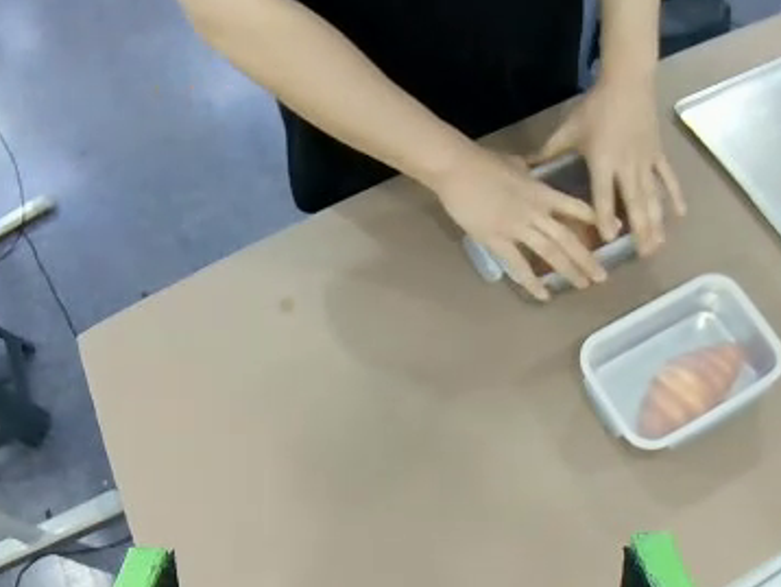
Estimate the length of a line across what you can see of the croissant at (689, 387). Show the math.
Physical size ≈ 6.1 cm
Endpoints: (672, 360), (704, 412)
Size in the image = sqrt((704 - 672)^2 + (412 - 360)^2) = 61 px
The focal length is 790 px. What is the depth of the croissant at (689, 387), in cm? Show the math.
Distance from the camera = focal length * physical size / size in the image = 790 * 6.1 / 61 = 79.0 cm
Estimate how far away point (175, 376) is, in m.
0.883
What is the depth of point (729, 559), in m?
0.707
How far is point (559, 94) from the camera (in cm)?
102.5
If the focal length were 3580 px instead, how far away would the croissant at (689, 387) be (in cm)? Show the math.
Distance from the camera = focal length * physical size / size in the image = 3580 * 6.1 / 61 = 358.0 cm
